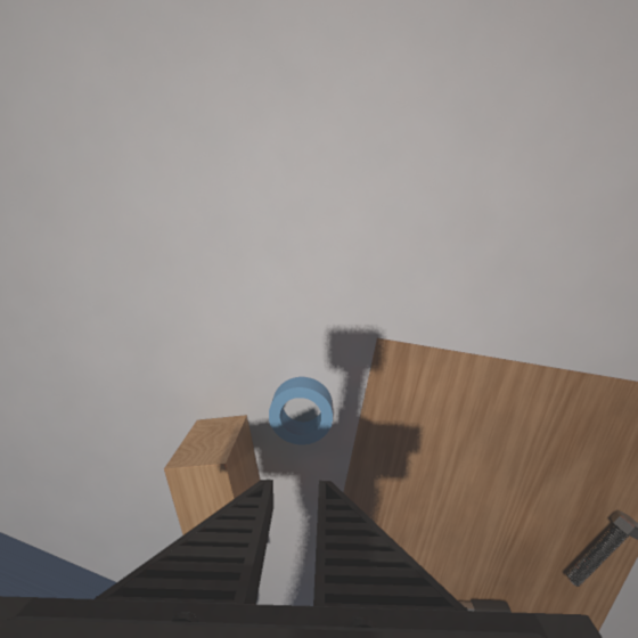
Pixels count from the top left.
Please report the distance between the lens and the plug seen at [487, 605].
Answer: ~33.3 centimeters
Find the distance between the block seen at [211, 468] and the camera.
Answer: ~24.0 centimeters
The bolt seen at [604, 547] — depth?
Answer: ~30.5 centimeters
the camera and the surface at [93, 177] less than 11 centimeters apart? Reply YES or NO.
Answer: NO
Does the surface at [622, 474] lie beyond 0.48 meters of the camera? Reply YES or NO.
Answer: NO
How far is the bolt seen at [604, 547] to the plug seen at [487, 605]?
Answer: ~11.5 centimeters
